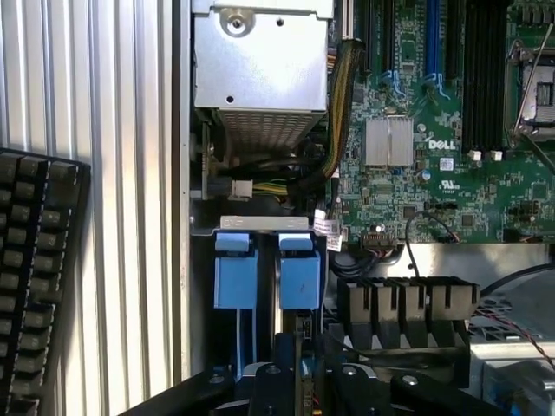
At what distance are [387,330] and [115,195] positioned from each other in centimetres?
26.3

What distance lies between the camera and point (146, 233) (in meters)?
0.326

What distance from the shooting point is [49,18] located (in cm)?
30.7

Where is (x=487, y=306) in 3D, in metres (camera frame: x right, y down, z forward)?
(0.195, 0.087, 0.312)

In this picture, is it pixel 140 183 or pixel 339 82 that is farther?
pixel 140 183

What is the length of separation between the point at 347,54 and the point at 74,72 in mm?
250

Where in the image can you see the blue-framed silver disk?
(299,279)

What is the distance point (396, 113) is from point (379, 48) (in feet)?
0.195

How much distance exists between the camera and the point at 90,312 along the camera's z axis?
32.3 centimetres

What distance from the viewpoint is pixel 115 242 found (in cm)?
32.2

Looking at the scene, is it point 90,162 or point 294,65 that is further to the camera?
point 90,162

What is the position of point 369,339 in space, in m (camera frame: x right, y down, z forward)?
(0.065, 0.089, 0.236)

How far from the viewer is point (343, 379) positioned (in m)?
0.101

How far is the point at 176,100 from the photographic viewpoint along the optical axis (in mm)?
152

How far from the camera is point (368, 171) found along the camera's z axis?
12.22 inches

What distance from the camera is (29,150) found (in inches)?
12.18

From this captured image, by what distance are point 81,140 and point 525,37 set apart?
0.424 metres

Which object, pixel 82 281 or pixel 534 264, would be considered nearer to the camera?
pixel 82 281
